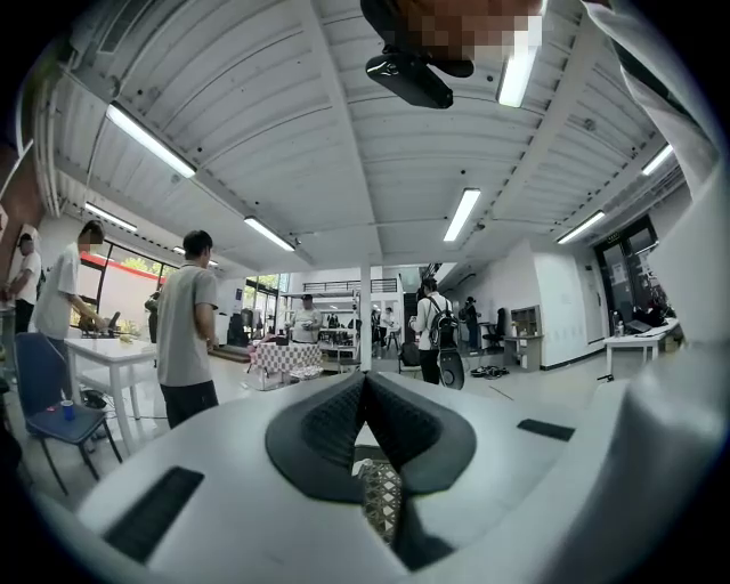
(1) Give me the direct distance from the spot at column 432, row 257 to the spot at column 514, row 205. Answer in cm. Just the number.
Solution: 226.6
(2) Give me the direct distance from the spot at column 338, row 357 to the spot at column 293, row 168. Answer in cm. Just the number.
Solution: 329.3
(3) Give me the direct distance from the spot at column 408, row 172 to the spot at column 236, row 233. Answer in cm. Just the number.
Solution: 346.1
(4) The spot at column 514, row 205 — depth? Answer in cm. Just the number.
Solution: 216.1
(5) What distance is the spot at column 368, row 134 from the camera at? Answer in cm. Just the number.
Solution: 143.5
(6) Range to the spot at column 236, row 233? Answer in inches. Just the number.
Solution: 120.6
